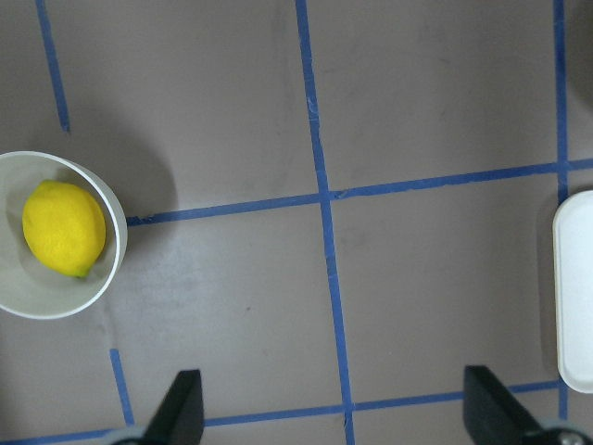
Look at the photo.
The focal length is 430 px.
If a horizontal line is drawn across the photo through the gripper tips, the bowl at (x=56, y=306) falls above it.
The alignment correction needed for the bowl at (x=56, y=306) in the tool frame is 237mm to the left and 47mm down.
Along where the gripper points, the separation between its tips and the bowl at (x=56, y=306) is 236mm.
